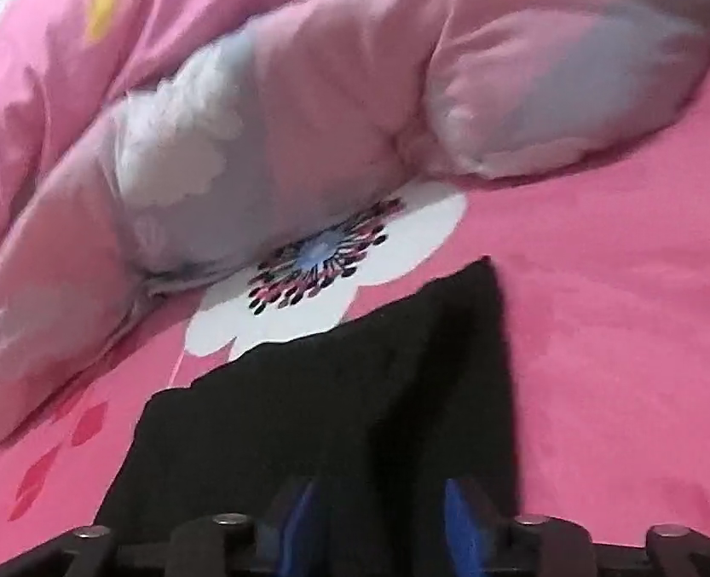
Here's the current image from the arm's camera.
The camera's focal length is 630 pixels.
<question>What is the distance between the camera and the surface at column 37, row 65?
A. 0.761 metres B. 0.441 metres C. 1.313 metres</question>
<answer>B. 0.441 metres</answer>
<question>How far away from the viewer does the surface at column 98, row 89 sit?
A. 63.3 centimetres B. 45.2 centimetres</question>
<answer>B. 45.2 centimetres</answer>
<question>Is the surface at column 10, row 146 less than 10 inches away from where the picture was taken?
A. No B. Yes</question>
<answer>A. No</answer>
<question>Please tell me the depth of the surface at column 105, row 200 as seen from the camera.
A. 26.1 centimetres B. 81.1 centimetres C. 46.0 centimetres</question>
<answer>C. 46.0 centimetres</answer>
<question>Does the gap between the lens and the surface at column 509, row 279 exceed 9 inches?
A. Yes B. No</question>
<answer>A. Yes</answer>
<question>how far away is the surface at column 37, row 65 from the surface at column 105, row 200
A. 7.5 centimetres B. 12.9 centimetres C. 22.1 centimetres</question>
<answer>B. 12.9 centimetres</answer>
